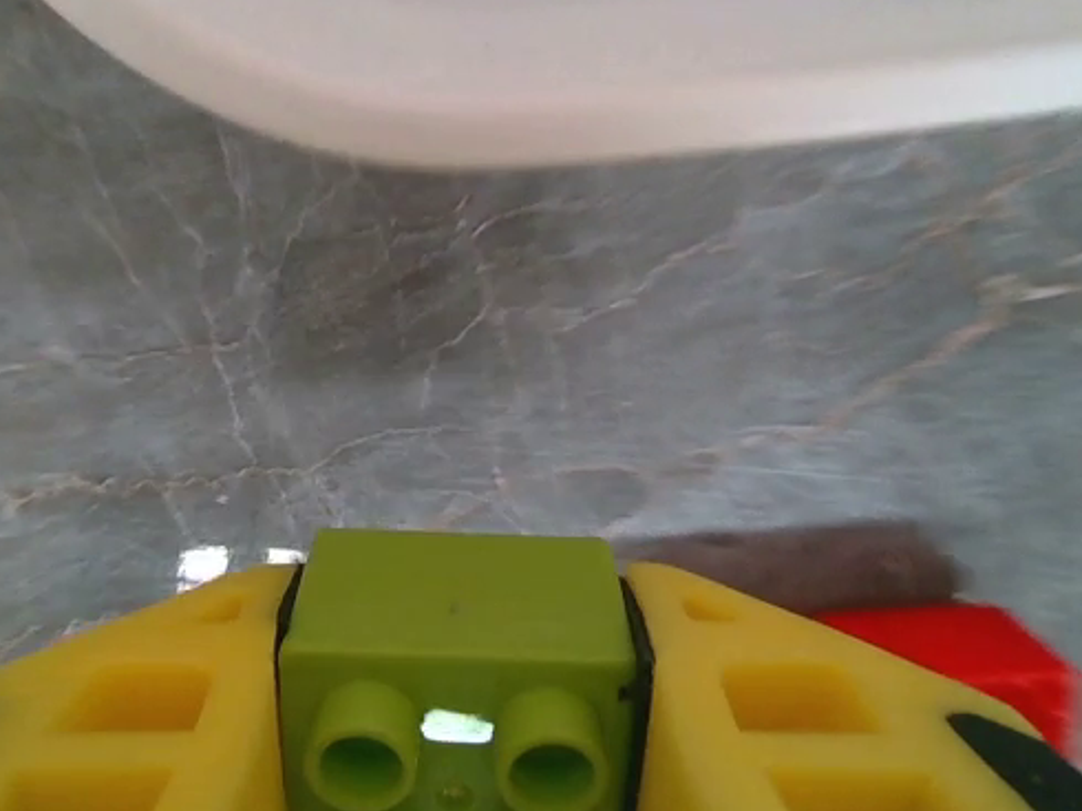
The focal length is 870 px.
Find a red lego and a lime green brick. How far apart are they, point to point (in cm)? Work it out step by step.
Red lego: at (972, 644), depth ~ 13.9 cm
Lime green brick: at (455, 670), depth ~ 7.4 cm
Gap in the image plane ~ 8.7 cm
Depth gap = 13.9 - 7.4 = 6.5 cm
Distance = sqrt(gap in the image plane**2 + depth gap**2) = sqrt(8.7**2 + 6.5**2) = 10.9 cm
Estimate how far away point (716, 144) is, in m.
0.072
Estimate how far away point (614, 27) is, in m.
0.127
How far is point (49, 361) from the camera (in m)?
0.143
